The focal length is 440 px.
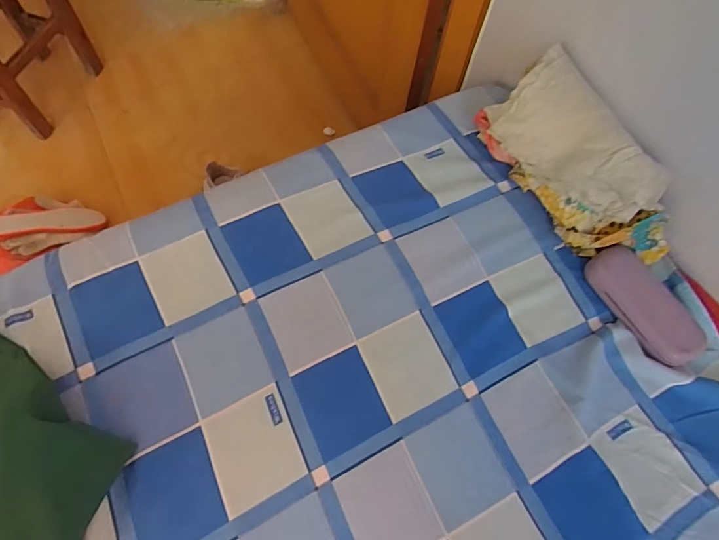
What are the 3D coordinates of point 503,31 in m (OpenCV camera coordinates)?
(0.236, -0.390, 0.715)

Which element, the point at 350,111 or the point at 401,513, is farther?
the point at 350,111

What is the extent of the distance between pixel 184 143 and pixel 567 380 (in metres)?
1.138

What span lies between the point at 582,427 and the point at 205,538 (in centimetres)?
41.8

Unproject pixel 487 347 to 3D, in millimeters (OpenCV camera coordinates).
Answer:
(157, 95, 538)

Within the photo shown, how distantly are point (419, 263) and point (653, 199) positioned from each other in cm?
27.6

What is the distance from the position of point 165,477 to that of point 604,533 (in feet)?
1.489

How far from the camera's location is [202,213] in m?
0.592

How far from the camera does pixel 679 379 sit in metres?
0.503

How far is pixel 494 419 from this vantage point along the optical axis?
502 millimetres

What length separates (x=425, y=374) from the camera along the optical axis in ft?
1.701

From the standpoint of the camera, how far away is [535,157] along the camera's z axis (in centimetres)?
57.8

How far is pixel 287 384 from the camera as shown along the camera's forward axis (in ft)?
1.661

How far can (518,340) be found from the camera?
543 mm

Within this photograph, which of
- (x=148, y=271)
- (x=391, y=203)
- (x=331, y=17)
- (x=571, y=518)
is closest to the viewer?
(x=571, y=518)

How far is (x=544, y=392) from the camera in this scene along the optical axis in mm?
513

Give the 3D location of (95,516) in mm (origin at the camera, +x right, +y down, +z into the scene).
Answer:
(-262, 245, 435)

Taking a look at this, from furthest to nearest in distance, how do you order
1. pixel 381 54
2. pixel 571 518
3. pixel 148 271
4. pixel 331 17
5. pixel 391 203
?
pixel 331 17 → pixel 381 54 → pixel 391 203 → pixel 148 271 → pixel 571 518

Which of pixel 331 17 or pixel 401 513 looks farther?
pixel 331 17

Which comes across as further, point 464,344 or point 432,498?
point 464,344

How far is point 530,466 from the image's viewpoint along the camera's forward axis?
1.575ft

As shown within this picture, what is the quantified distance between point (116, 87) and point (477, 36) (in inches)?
42.79

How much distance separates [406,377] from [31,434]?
0.381 metres
